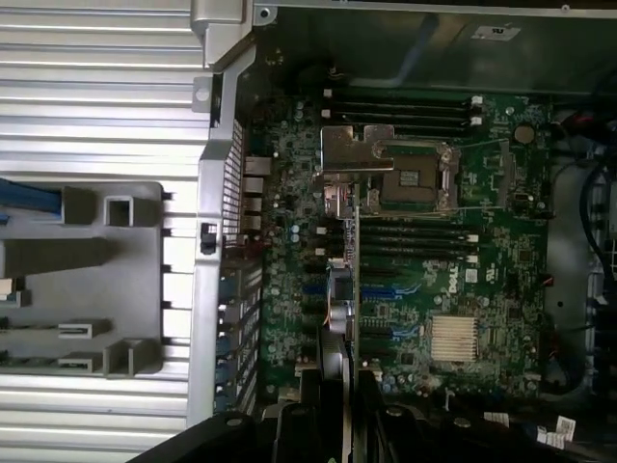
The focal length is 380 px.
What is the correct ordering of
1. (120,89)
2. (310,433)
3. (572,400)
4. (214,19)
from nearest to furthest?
(310,433), (214,19), (572,400), (120,89)

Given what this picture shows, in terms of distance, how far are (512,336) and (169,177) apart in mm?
391

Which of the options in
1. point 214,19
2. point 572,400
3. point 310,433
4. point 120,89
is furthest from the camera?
point 120,89

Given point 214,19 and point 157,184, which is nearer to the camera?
point 214,19

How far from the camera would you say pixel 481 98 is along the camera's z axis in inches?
14.31

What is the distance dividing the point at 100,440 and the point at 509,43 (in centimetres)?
54.2

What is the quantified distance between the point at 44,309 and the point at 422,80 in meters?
0.46

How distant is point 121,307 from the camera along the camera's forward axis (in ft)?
1.32

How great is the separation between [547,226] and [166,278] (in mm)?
396

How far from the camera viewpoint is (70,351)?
1.313 feet

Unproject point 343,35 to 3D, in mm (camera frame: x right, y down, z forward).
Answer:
(28, -156, 293)

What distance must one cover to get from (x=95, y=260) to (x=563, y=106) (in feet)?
1.64

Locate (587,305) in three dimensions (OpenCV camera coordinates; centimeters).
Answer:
(27.8, 6.9, 37.3)

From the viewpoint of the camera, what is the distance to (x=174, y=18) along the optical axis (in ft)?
1.34

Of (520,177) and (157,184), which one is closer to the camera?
(520,177)

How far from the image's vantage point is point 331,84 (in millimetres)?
374

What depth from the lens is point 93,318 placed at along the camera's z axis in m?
0.40

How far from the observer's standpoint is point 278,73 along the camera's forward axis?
357mm

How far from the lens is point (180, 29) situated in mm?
407

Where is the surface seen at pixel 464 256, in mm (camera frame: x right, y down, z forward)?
(156, 20, 378)

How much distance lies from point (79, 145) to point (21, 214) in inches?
3.66

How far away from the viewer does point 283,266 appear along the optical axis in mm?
385
